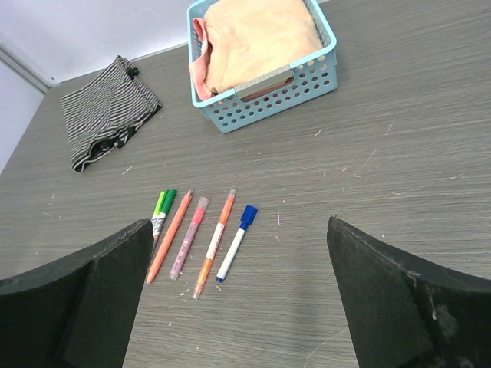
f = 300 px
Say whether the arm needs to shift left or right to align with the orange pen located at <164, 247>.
left
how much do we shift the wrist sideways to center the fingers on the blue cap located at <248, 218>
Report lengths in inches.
right 0.4 inches
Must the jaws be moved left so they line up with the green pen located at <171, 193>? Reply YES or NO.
YES
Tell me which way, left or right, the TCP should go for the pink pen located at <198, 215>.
left
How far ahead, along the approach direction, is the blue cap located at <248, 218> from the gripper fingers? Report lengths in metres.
0.139 metres
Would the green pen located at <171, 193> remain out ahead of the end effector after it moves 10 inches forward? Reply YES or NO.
NO
